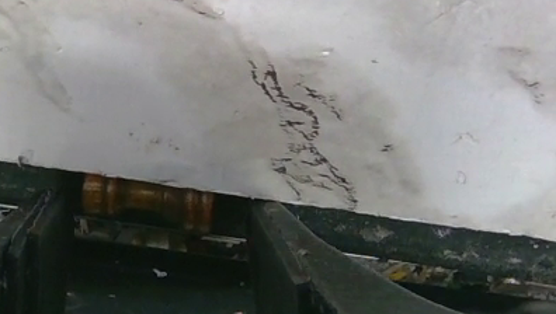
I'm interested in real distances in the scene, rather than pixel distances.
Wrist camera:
Euclidean the spot at (221, 13)–the spot at (398, 138): 0.046 m
the spot at (98, 213) distance to camera: 0.141 m
the spot at (398, 138) depth value: 0.131 m
depth of the spot at (391, 192): 0.138 m
est. distance the spot at (385, 293) to the spot at (391, 192): 0.052 m
the spot at (221, 13) depth from viewpoint: 0.112 m
sensor-to-spot at (385, 293) distance: 0.089 m
